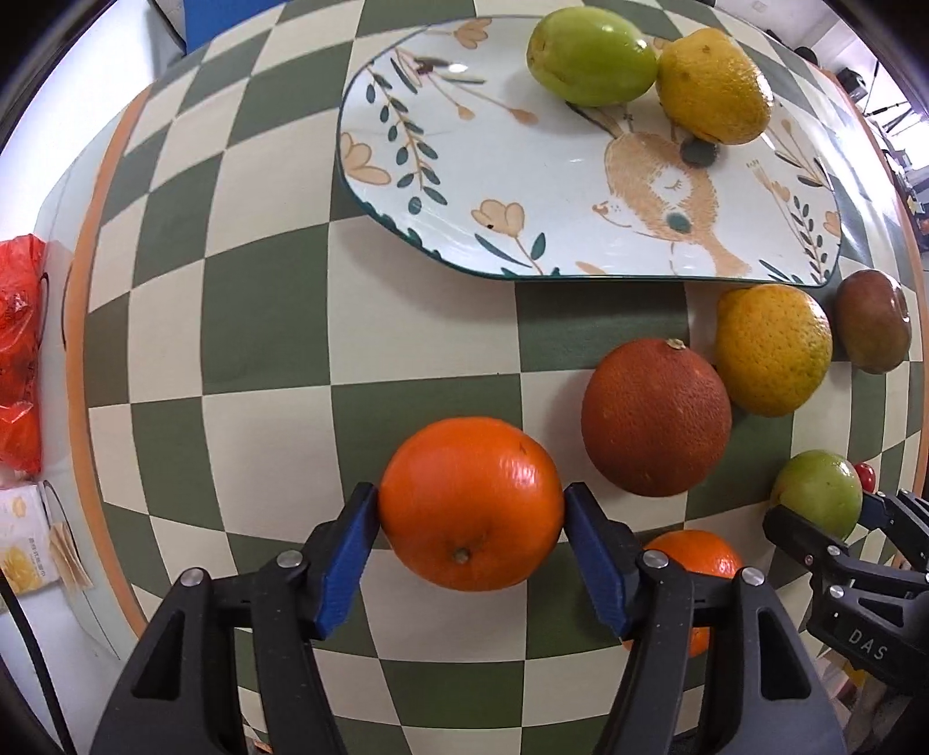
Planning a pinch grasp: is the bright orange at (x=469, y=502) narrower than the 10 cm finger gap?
yep
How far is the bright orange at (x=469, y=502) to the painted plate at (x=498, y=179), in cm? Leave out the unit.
12.7
